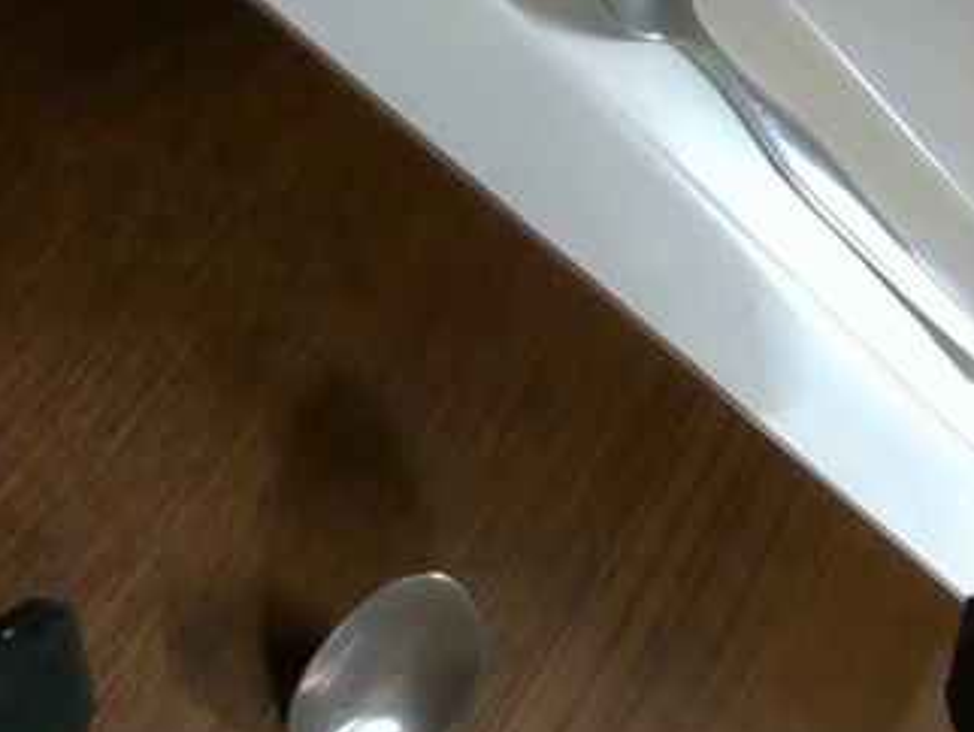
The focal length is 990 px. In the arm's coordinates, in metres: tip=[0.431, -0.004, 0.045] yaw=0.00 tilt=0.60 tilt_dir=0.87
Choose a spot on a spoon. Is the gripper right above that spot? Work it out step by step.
Spoon: pixel (391, 676)
Where the gripper would land: (366, 520)
Gap right in the picture ≈ 0.003 m
Gap up in the picture ≈ -0.022 m
Picture right, in the arm's axes = (cos(yaw), sin(yaw)) = (cos(0.00), sin(0.00)) = (1.000, 0.000)
Picture up, in the arm's axes = (-sin(yaw), cos(yaw)) = (0.000, 1.000)
Move = gap right * picture right + gap up * picture up = 0.003 * (1.000, 0.000) + (-0.022) * (0.000, 1.000) = (0.003, -0.022) m
Goal = tip + move = (0.431, -0.004) + (0.003, -0.022) = (0.434, -0.026) m
Distance to move = sqrt(0.003^2 + (-0.022)^2) = 0.022 m
Lined up (within 0.02 m)? 0.022 >= 0.02, so no
